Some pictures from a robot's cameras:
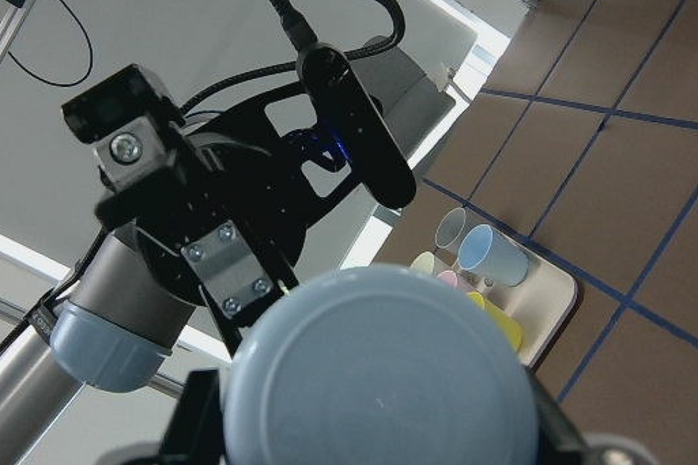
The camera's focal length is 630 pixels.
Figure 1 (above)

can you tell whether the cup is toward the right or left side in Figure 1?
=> right
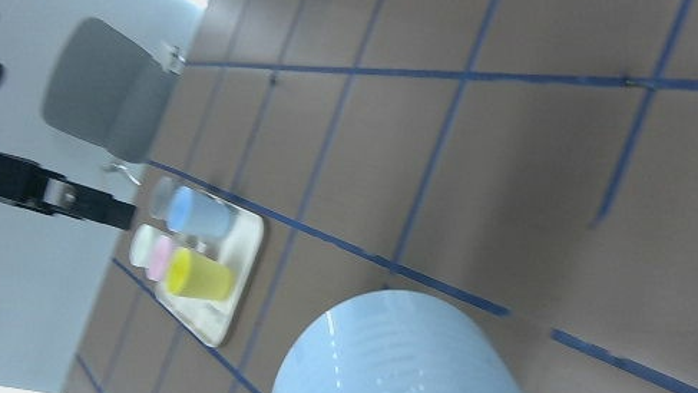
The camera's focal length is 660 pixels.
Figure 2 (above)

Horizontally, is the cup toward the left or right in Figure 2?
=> left
